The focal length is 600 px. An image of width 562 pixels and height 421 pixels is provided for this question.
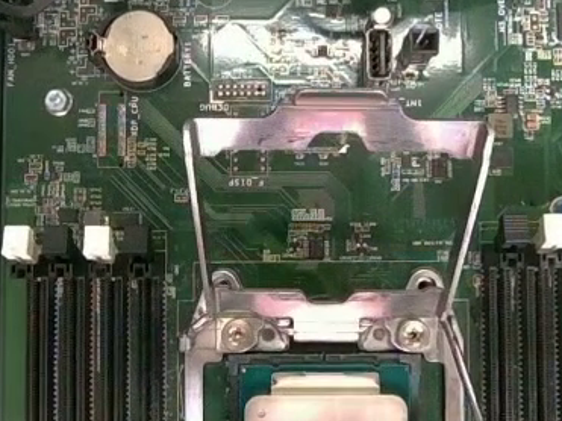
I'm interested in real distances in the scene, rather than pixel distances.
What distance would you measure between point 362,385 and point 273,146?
6.8 centimetres

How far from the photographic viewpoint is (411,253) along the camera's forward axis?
6.50 inches

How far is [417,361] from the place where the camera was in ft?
0.523

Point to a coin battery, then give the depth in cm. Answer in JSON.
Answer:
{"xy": [138, 44], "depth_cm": 16.5}

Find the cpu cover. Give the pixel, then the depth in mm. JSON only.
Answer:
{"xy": [335, 117], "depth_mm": 166}

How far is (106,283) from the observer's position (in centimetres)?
16.2

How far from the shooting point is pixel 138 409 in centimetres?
16.3

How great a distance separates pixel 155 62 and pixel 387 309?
91 millimetres

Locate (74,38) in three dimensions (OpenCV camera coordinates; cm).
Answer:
(-5.8, -4.9, 17.2)

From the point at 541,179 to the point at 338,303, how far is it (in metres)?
0.066

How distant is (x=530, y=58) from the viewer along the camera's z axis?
16.8 cm

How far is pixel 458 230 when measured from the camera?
0.163 meters

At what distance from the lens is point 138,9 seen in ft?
0.564

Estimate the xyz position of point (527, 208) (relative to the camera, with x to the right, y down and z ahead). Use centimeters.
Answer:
(6.9, -0.1, 16.5)

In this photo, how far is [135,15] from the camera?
0.166 meters

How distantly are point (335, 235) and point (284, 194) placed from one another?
18mm
